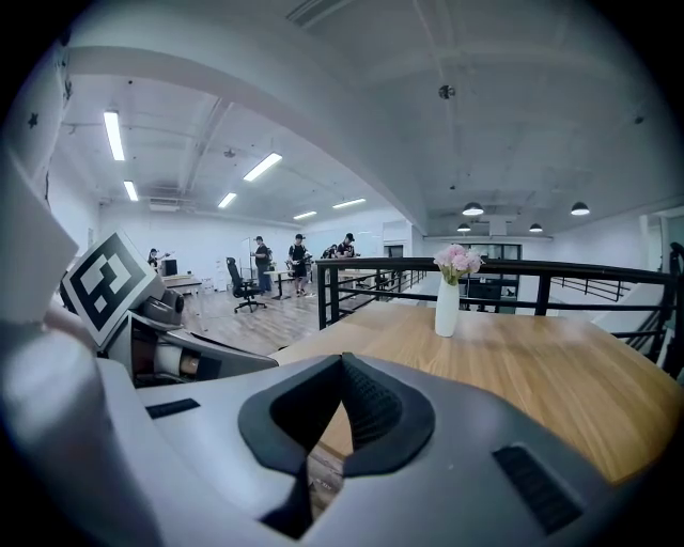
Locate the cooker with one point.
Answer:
This photo doesn't show any cooker.
What's the depth to the spot at (230, 232)? Roughly is fine.
Answer:
4.8 metres
At which pixel can you see the vase, and how far away, in meters?
Answer:
(447, 303), 0.5 metres
